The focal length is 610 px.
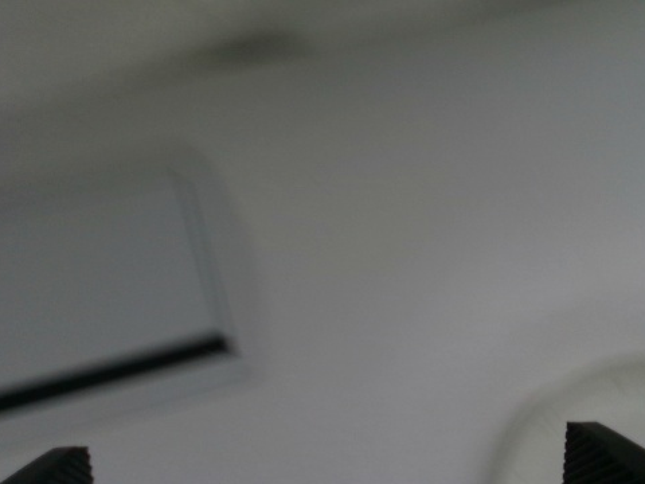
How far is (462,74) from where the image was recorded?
35.4 centimetres

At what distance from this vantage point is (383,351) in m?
0.323

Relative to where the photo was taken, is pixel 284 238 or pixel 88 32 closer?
pixel 88 32

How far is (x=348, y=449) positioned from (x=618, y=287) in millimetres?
168

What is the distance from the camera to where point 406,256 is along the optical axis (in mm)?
335

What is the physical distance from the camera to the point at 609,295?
0.320m

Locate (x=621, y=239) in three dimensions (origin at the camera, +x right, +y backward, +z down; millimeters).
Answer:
(164, -326, -1)

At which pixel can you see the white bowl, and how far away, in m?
(641, 424), 0.290 m

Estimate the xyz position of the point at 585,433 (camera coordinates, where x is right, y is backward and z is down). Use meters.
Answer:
(0.046, -0.105, 0.034)

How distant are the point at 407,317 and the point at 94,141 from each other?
197mm

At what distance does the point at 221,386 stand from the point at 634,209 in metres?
0.244

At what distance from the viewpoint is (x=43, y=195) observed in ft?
1.124

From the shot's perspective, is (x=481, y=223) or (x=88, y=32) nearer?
(x=88, y=32)

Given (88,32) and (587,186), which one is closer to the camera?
(88,32)

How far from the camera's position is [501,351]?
1.046 feet

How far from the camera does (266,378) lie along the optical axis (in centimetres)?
32.1

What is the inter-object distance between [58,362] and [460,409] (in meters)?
0.210

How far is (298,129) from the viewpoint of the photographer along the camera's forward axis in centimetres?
34.8
